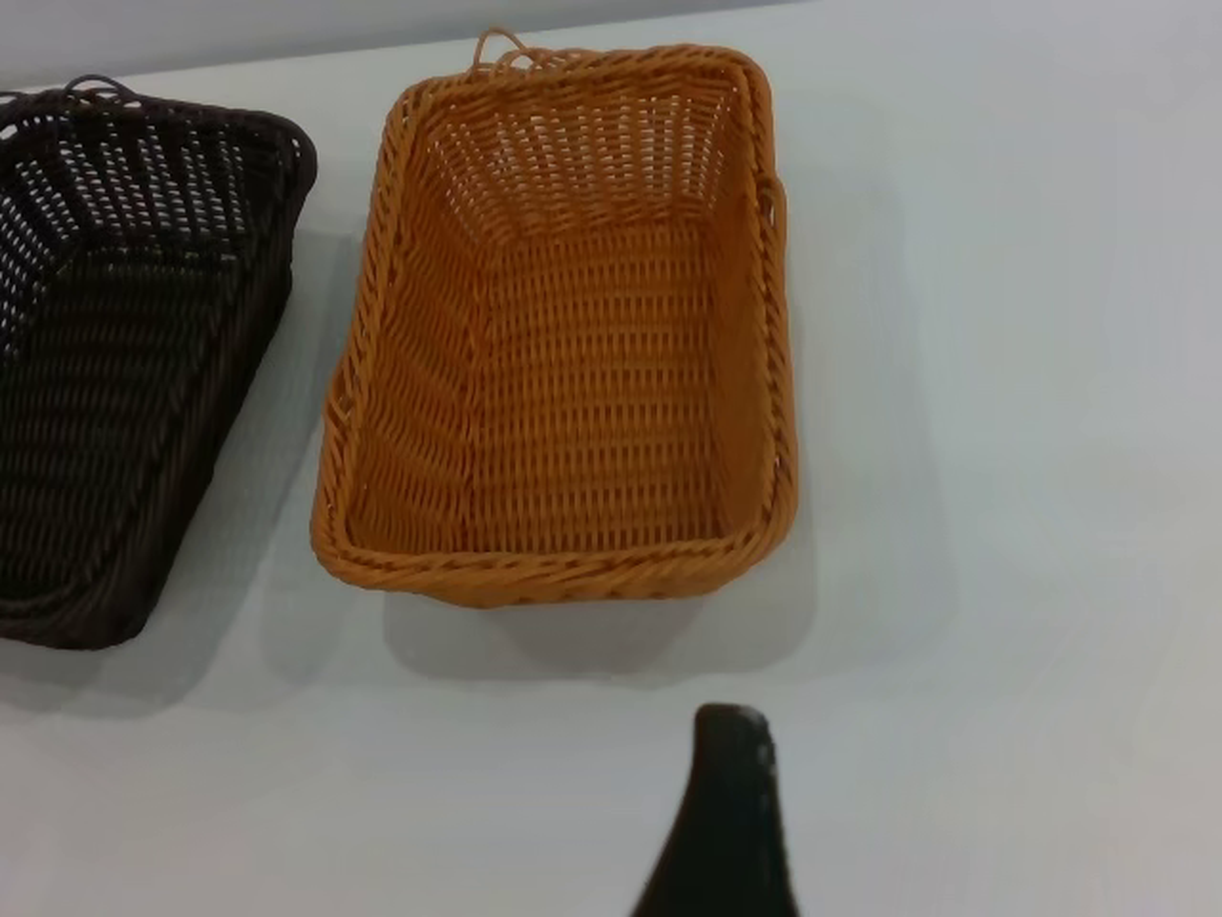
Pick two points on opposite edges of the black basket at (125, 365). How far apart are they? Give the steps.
Physical size ≈ 26.2 cm
Opposite edges: (158, 98), (158, 600)
Size in pixels = 600 - 98 = 502 px
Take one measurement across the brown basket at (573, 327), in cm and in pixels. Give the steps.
Physical size ≈ 19.2 cm
Opposite edges: (355, 313), (789, 338)
Size in pixels = sqrt((789 - 355)^2 + (338 - 313)^2) = 435 px
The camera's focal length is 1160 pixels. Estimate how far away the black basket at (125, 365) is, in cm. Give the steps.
Distance = focal length * physical size / size in pixels = 1160 * 26.2 / 502 = 60.5 cm
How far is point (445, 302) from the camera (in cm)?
59.0
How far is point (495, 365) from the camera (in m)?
0.592
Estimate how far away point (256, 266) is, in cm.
56.3
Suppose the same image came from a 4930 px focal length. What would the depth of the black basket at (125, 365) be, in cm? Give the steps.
Distance = focal length * physical size / size in pixels = 4930 * 26.2 / 502 = 257.3 cm
